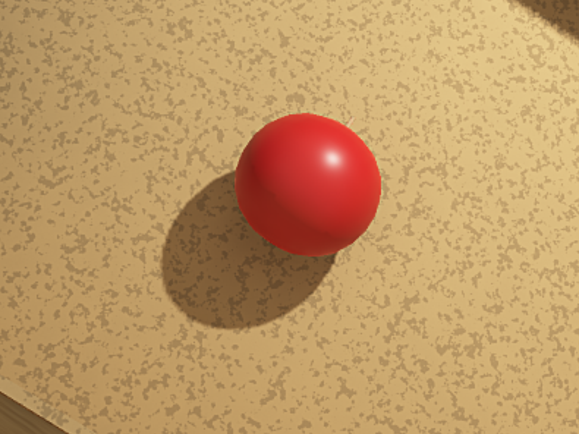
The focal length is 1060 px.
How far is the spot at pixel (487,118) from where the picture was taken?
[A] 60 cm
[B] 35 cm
A
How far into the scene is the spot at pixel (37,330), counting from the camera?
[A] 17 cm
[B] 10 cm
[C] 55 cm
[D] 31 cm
C
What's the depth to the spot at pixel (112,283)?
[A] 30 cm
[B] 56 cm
B
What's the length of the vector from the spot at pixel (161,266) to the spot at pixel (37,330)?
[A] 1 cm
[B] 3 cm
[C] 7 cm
C
